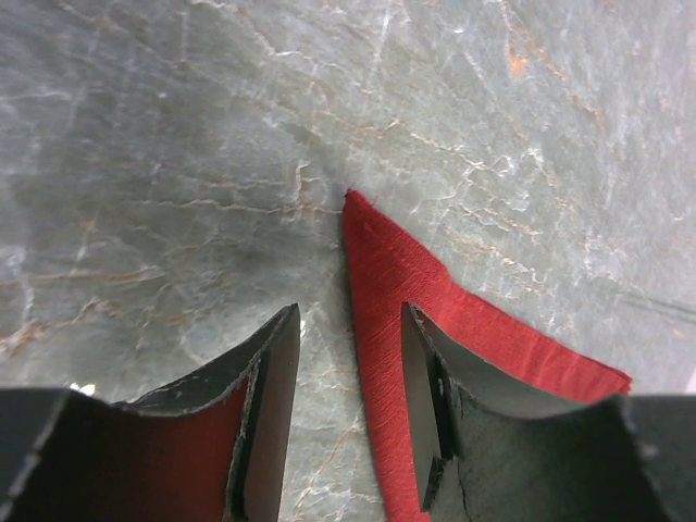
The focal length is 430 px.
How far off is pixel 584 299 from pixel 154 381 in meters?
0.33

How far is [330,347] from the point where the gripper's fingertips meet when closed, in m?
0.04

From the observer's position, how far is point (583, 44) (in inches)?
9.84

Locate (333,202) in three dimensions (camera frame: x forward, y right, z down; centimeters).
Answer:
(16.5, -0.8, -2.3)

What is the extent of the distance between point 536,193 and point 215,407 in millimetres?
244

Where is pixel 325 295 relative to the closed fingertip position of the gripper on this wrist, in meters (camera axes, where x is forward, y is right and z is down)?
(0.025, -0.010, -0.005)

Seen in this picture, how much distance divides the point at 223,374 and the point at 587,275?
0.34 m

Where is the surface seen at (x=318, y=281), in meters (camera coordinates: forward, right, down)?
(0.170, -0.014, 0.007)

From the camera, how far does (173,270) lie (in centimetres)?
13.3

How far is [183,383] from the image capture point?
0.08 metres

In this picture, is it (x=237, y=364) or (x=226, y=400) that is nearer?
(x=226, y=400)

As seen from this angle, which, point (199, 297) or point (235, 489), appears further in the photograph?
point (199, 297)

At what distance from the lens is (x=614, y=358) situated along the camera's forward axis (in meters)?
0.45

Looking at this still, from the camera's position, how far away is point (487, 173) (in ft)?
0.73

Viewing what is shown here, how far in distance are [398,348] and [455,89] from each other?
122 millimetres

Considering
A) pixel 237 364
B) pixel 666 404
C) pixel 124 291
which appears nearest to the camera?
pixel 666 404

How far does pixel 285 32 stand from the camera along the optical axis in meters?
0.14

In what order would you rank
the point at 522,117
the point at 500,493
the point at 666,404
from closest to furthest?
the point at 666,404 < the point at 500,493 < the point at 522,117

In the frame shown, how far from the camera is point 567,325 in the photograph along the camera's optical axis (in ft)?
1.12

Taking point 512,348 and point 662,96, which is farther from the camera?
point 662,96

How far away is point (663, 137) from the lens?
37.3 centimetres

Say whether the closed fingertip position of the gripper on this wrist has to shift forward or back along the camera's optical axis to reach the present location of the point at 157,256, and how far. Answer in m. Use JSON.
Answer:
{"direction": "back", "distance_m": 0.020}

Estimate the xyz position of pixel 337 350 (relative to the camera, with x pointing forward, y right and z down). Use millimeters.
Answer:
(187, -7, 39)

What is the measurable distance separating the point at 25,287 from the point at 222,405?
0.262 ft

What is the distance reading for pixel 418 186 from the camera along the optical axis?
0.633 feet

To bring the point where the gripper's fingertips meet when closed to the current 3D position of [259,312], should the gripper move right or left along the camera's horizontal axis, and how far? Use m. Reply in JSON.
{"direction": "left", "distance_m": 0.033}

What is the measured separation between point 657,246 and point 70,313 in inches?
20.31
